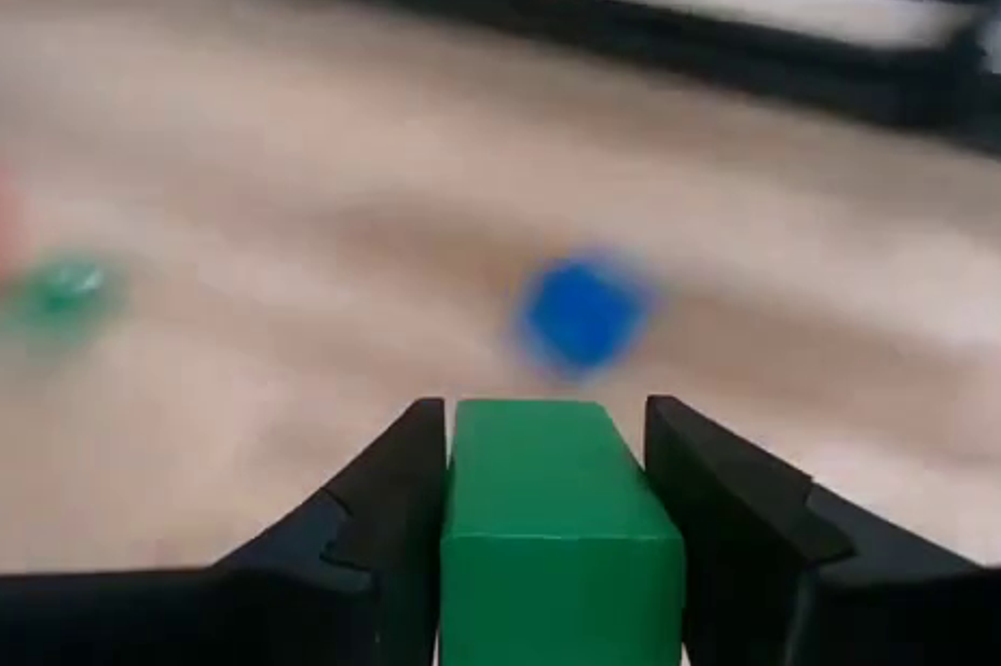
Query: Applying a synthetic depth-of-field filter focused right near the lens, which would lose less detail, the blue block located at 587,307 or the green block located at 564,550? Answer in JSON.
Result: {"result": "the green block"}
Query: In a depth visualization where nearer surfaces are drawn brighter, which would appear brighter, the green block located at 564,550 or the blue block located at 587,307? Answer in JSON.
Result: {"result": "the green block"}
